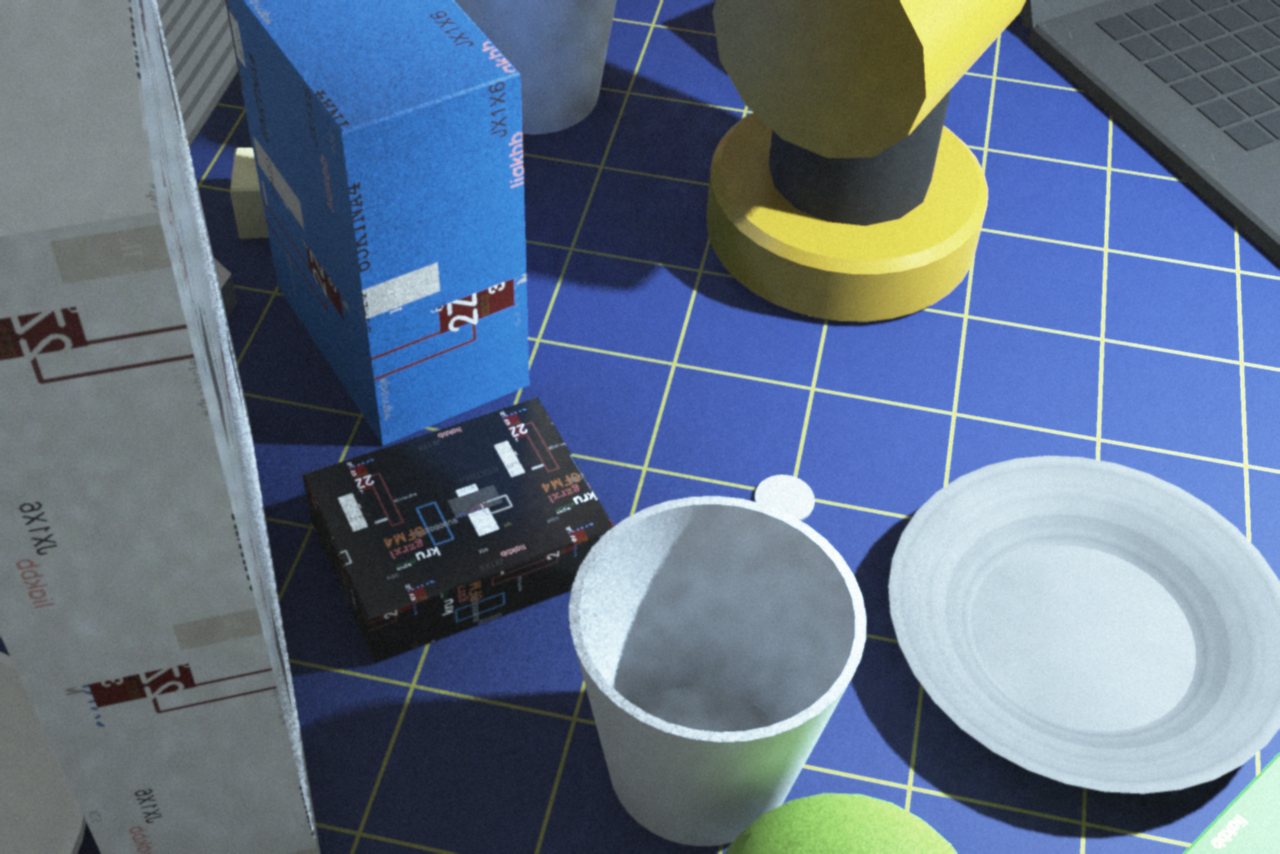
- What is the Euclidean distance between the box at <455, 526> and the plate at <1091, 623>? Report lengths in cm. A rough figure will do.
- About 23 cm.
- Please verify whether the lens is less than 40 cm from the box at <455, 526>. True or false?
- false
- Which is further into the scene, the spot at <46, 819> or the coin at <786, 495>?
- Farther: the coin at <786, 495>
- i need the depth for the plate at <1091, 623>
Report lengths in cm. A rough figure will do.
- The camera is 58 cm from the plate at <1091, 623>.
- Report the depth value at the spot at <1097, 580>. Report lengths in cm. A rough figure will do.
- It's about 60 cm away.
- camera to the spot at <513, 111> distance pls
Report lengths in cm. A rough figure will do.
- Roughly 55 cm from the viewpoint.
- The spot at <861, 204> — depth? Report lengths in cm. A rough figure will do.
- It's about 67 cm away.
